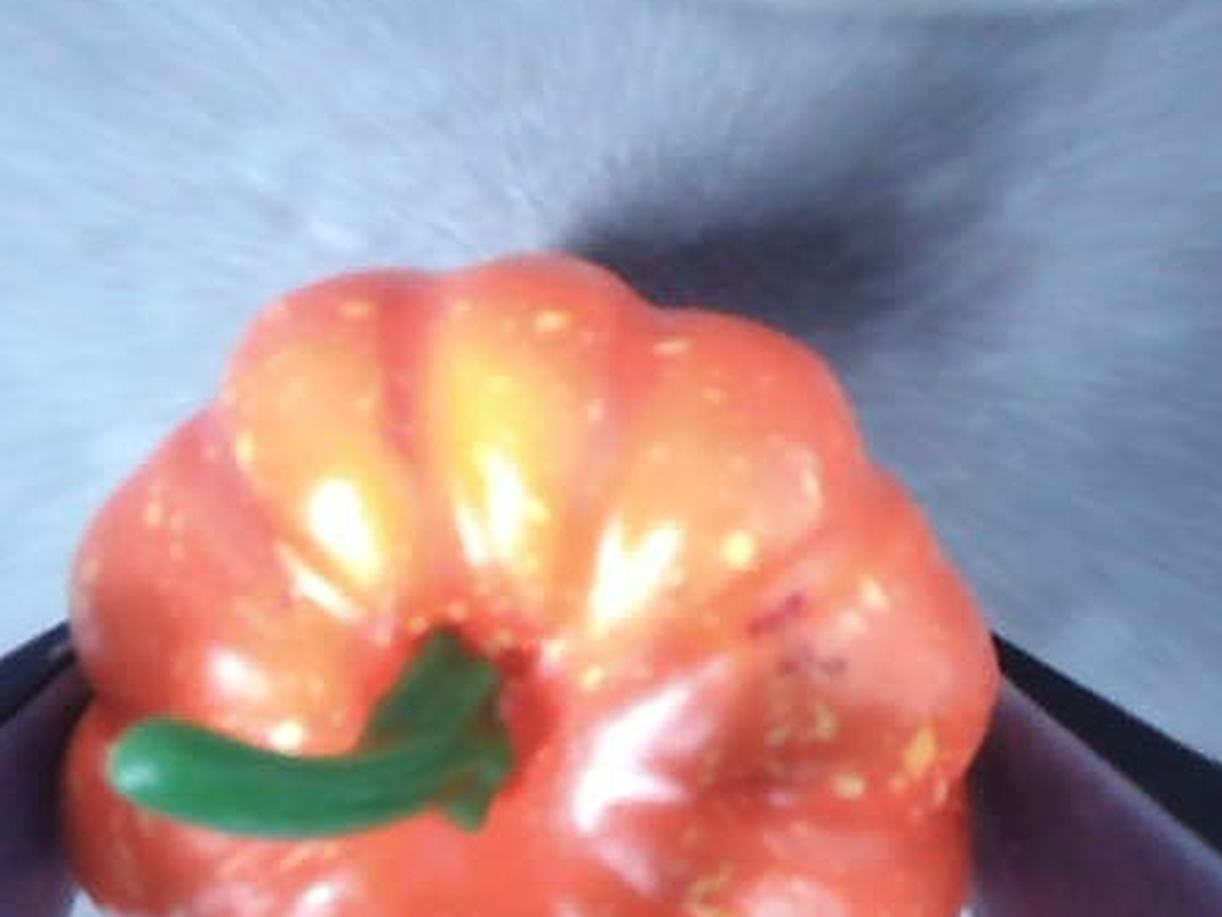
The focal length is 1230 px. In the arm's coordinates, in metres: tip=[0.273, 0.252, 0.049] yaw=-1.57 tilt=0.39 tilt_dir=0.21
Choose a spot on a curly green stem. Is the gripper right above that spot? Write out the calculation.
Curly green stem: at (322, 764)
Going straight down, the gripper lands at: (520, 633)
Error right in the image ≈ -0.008 m
Error up in the image ≈ 0.002 m
Image right, in the arm's axes = (cos(yaw), sin(yaw)) = (cos(-1.57), sin(-1.57)) = (0.001, -1.000)
Image up, in the arm's axes = (-sin(yaw), cos(yaw)) = (1.000, 0.001)
Move = error right × image right + error up × image up = -0.008 × (0.001, -1.000) + 0.002 × (1.000, 0.001) = (0.002, 0.008) m
Target = tip + move = (0.273, 0.252) + (0.002, 0.008) = (0.275, 0.260) m
Length of the move = √(0.002² + 0.008²) = 0.008 m
Lined up (within 0.02 m)? 0.008 < 0.02, so yes
